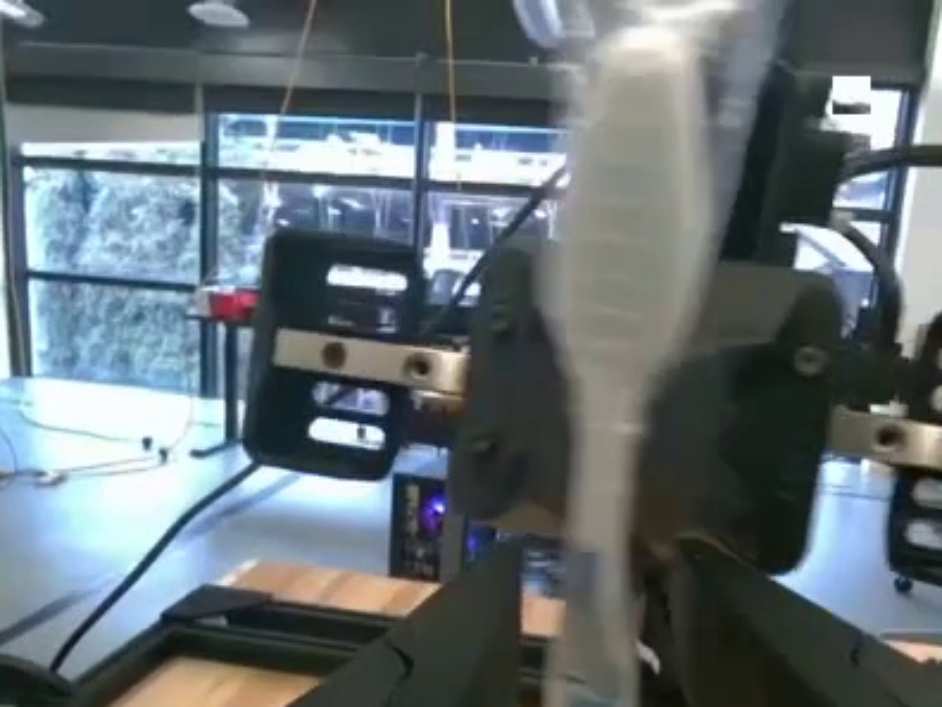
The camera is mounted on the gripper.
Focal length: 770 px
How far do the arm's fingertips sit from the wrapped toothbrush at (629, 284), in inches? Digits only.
1.6
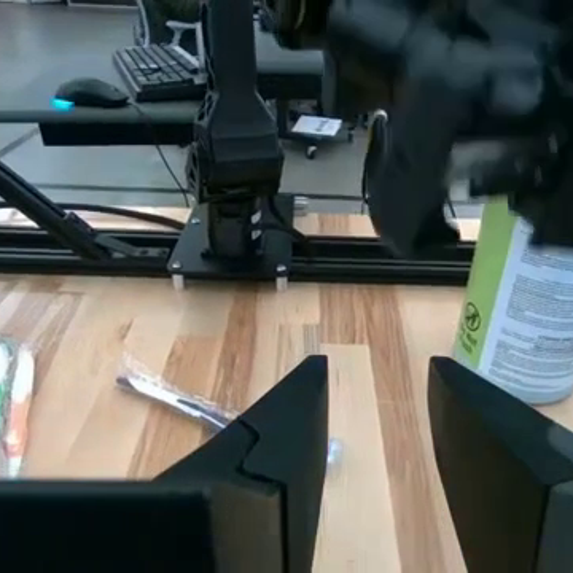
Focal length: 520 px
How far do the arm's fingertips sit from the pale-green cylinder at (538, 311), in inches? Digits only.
11.5
